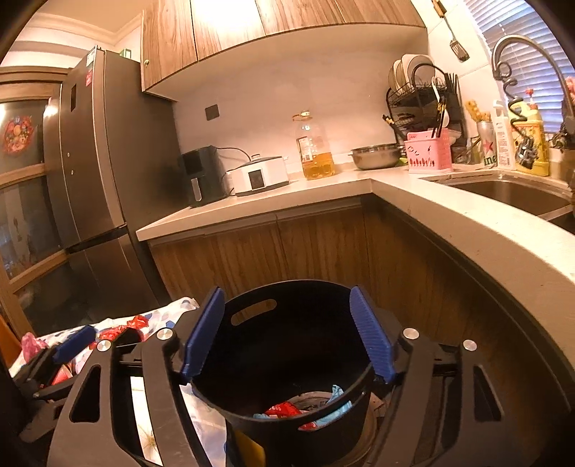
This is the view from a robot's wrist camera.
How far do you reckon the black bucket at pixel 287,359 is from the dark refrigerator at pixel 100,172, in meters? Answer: 0.951 m.
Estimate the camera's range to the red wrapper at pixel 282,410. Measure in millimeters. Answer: 289 mm.
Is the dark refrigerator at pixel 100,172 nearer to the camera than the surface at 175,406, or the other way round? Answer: The surface at 175,406.
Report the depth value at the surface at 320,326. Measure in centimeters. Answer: 33.6 cm.
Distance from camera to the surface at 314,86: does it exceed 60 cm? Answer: Yes.
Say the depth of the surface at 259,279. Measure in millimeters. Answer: 855 mm.
